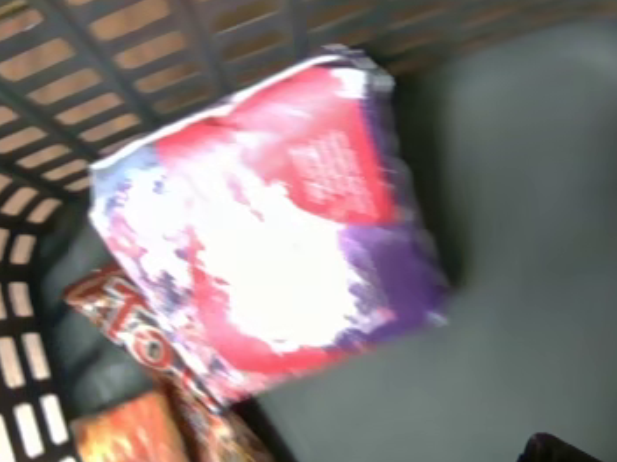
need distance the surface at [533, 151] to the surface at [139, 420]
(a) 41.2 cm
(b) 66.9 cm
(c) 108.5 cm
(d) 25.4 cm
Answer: (d) 25.4 cm
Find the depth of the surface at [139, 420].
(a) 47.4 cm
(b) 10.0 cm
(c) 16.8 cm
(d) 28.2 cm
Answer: (d) 28.2 cm
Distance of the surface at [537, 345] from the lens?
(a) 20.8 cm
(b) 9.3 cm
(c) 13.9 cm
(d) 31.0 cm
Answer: (d) 31.0 cm
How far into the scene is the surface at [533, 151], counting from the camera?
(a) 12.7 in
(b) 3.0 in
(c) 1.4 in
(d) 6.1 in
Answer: (a) 12.7 in
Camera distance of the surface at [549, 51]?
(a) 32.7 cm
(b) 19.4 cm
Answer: (a) 32.7 cm
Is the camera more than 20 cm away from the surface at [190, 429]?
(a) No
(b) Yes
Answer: (b) Yes
